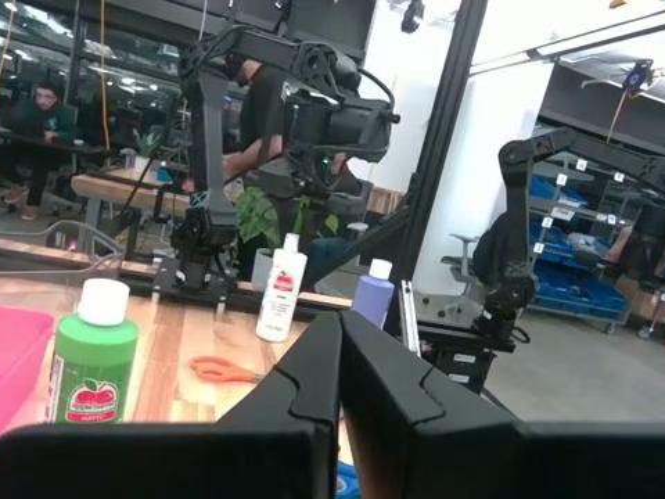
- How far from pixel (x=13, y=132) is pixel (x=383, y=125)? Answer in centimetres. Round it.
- around 386 centimetres
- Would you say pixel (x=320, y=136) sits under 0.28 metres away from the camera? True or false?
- false
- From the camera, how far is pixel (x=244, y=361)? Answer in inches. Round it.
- around 23 inches
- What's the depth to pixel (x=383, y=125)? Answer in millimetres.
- around 583 millimetres
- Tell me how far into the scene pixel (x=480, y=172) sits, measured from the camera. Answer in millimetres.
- around 3843 millimetres
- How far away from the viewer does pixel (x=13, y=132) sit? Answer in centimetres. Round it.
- around 335 centimetres
